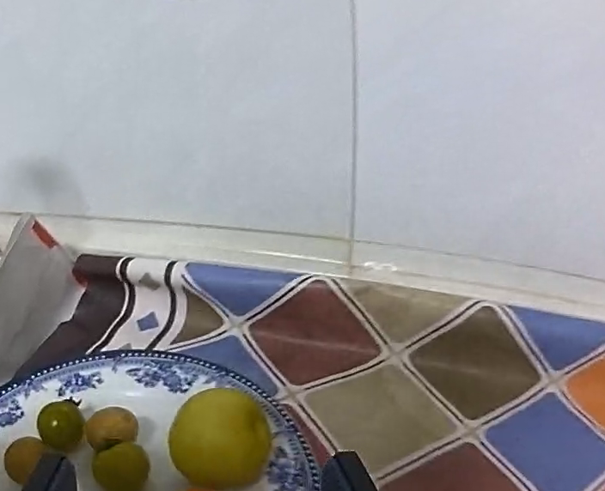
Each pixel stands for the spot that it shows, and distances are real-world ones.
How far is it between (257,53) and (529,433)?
0.902 ft

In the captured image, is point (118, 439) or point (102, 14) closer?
point (118, 439)

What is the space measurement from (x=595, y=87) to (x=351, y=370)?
232mm

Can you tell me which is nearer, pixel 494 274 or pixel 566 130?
pixel 566 130

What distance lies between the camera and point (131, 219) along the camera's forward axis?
1.259 ft

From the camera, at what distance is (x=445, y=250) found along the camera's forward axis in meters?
0.339

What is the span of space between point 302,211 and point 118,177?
13.7cm

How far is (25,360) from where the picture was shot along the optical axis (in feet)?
1.041

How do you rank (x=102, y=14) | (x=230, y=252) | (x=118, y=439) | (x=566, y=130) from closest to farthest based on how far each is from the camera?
(x=118, y=439) < (x=566, y=130) < (x=102, y=14) < (x=230, y=252)

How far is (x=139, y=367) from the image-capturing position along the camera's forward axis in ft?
1.018

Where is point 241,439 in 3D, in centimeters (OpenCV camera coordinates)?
(-2.7, 8.9, 23.0)

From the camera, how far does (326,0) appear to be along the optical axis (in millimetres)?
281

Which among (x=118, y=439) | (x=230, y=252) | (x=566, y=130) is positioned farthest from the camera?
(x=230, y=252)

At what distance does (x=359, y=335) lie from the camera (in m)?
0.340

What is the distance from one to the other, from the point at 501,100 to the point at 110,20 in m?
0.245

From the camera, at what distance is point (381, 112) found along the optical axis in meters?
0.307

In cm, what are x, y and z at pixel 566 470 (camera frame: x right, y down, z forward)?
(15.7, 11.9, 25.6)

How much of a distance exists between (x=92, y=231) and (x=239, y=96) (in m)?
0.166

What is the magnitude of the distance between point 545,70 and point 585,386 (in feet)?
0.635

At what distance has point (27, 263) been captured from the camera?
0.328 meters

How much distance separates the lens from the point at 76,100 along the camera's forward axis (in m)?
0.344

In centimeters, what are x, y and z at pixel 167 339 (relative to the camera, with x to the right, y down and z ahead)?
(-9.3, 6.5, 35.2)

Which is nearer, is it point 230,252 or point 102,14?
point 102,14
